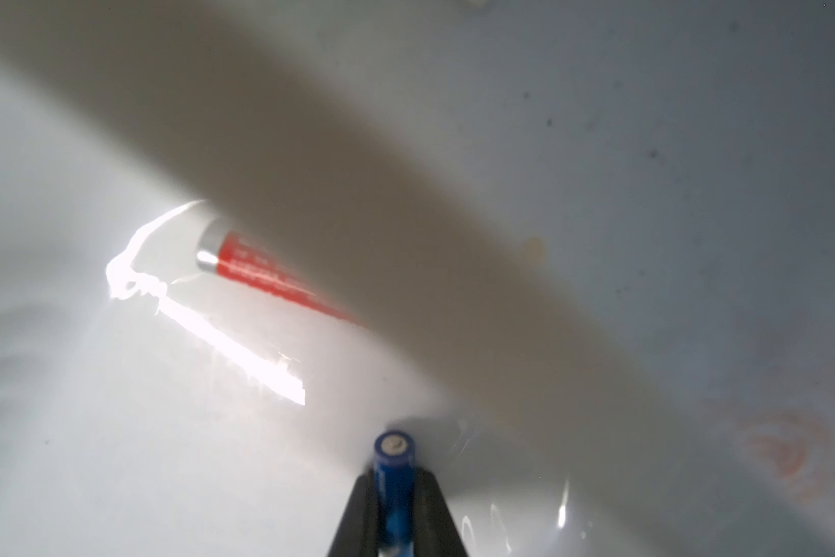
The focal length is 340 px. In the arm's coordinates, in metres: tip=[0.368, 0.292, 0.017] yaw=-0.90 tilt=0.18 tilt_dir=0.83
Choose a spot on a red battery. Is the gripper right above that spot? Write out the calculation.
Red battery: at (264, 276)
Where the gripper would land: (386, 484)
Offset right in the image ~ -0.027 m
Offset up in the image ~ 0.056 m
Image right, in the arm's axes = (cos(yaw), sin(yaw)) = (cos(-0.90), sin(-0.90)) = (0.622, -0.783)
Image up, in the arm's axes = (-sin(yaw), cos(yaw)) = (0.783, 0.622)
Move = offset right * image right + offset up * image up = -0.027 * (0.622, -0.783) + 0.056 * (0.783, 0.622) = (0.027, 0.056) m
New position = tip + move = (0.368, 0.292) + (0.027, 0.056) = (0.395, 0.348) m
Distance to move = sqrt(0.027**2 + 0.056**2) = 0.062 m
Lined up (within 0.02 m)? 0.062 >= 0.02, so no
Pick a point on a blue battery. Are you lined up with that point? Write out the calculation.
Blue battery: at (393, 459)
Where the gripper would land: (386, 484)
Offset right in the image ~ 0.003 m
Offset up in the image ~ 0.015 m
Image right, in the arm's axes = (cos(yaw), sin(yaw)) = (cos(-0.90), sin(-0.90)) = (0.622, -0.783)
Image up, in the arm's axes = (-sin(yaw), cos(yaw)) = (0.783, 0.622)
Move = offset right * image right + offset up * image up = 0.003 * (0.622, -0.783) + 0.015 * (0.783, 0.622) = (0.014, 0.007) m
New position = tip + move = (0.368, 0.292) + (0.014, 0.007) = (0.382, 0.299) m
Distance to move = sqrt(0.014**2 + 0.007**2) = 0.016 m
Lined up (within 0.02 m)? 0.016 < 0.02, so yes
